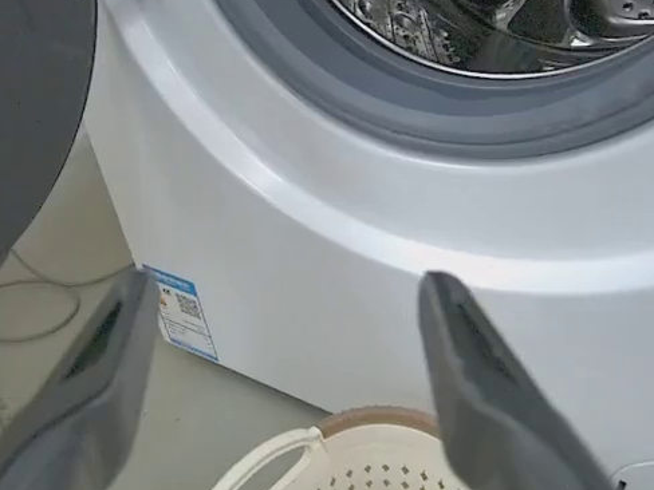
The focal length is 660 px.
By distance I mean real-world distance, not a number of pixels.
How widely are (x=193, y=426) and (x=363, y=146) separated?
36.1 cm

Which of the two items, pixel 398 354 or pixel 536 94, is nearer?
pixel 536 94

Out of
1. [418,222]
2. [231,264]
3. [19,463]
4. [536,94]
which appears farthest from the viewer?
[231,264]

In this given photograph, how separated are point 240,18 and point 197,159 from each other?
115 mm

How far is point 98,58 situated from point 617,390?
0.421 m

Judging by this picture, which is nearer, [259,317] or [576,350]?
[576,350]

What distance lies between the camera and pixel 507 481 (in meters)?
0.075

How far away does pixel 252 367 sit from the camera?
62.6 cm

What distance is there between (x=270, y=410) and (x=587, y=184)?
397 millimetres

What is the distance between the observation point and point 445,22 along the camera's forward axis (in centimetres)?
72.7

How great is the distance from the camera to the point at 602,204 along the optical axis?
35.9 cm

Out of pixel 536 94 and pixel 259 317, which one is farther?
pixel 259 317

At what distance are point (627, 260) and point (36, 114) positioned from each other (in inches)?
14.39

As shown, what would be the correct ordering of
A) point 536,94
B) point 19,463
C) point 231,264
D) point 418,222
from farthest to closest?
point 231,264
point 418,222
point 536,94
point 19,463

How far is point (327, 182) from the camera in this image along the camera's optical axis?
17.86 inches

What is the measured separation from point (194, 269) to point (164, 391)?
170mm

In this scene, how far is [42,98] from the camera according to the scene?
1.352ft

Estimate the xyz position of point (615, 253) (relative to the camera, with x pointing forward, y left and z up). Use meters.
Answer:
(0.368, -0.156, -0.005)

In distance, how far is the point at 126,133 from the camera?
20.29 inches

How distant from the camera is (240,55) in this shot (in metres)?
0.433

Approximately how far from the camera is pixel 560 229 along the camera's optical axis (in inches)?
14.96

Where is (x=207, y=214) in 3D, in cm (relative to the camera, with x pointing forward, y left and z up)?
(51.9, 9.6, 2.4)

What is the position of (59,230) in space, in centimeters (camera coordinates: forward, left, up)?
(96.7, 40.4, 2.2)
